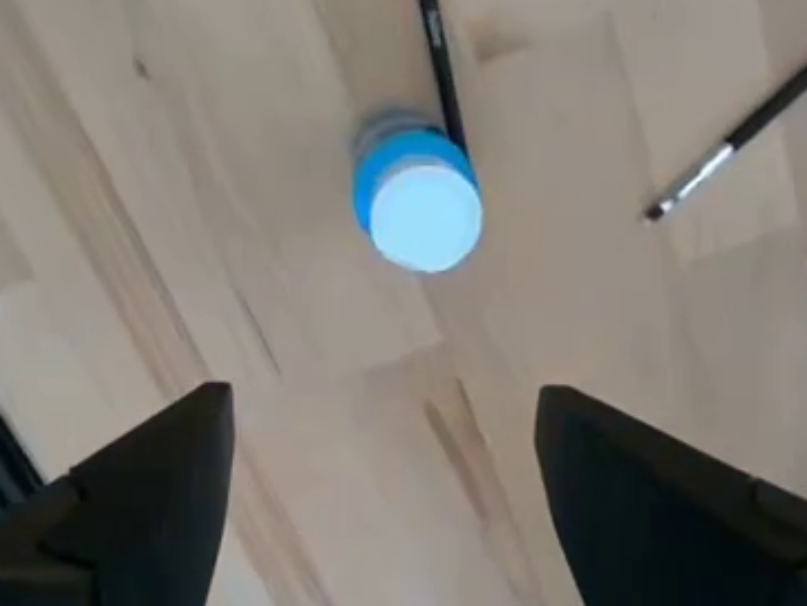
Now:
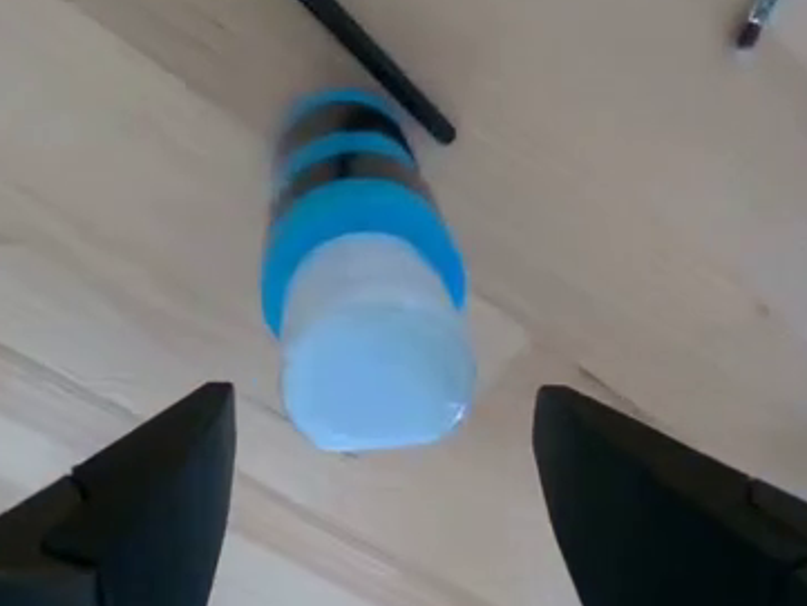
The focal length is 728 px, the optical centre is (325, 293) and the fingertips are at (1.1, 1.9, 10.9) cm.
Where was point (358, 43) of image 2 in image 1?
[447, 91]
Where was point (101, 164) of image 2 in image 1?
[246, 69]
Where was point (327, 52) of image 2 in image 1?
[425, 85]
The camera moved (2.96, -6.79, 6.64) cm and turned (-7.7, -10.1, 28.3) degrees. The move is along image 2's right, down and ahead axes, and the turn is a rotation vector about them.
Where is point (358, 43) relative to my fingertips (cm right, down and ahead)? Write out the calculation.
Match in image 1: (447, 91)
Lens distortion: small
With the camera's turn undone = (447, 91) rotated by (7.7, 10.1, -28.3) degrees = (441, -95)
Parallax in y = -95 - 43 = -138 px
Pixels from centre = -95 - 293 = -388 px
Depth = (focal length × move down - pixels from centre × move ahead) / parallax = (728 × (-6.79) - (-388) × 6.64) / (-138) = (-4943.12 - (-2576.32)) / (-138) = -2366.8 / (-138) = 17.2 cm
Right of the camera = (x - centre x) × depth / focal length = (358 - 325) × 17.2 / 728 = 0.8 cm
Down from the camera = (y - centre y) × depth / focal length = (43 - 293) × 17.2 / 728 = -5.9 cm
From the fingertips = (right, down, depth) - fingertips = (0.8, -5.9, 17.2) - (1.1, 1.9, 10.9) = (-0.3, -7.8, 6.3) cm
Is that point where the fingertips would close? no
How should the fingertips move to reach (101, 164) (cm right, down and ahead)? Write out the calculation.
Match in image 1: (246, 69)
Lens distortion: small
With the camera's turn undone = (246, 69) rotated by (7.7, 10.1, -28.3) degrees = (245, 1)
Parallax in y = 1 - 164 = -163 px
Pixels from centre = 1 - 293 = -292 px
Depth = (focal length × move down - pixels from centre × move ahead) / parallax = (728 × (-6.79) - (-292) × 6.64) / (-163) = (-4943.12 - (-1938.88)) / (-163) = -3004.24 / (-163) = 18.4 cm
Right of the camera = (x - centre x) × depth / focal length = (101 - 325) × 18.4 / 728 = -5.7 cm
Down from the camera = (y - centre y) × depth / focal length = (164 - 293) × 18.4 / 728 = -3.3 cm
From the fingertips = (right, down, depth) - fingertips = (-5.7, -3.3, 18.4) - (1.1, 1.9, 10.9) = (-6.8, -5.2, 7.5) cm
Is that point where the fingertips would close? no
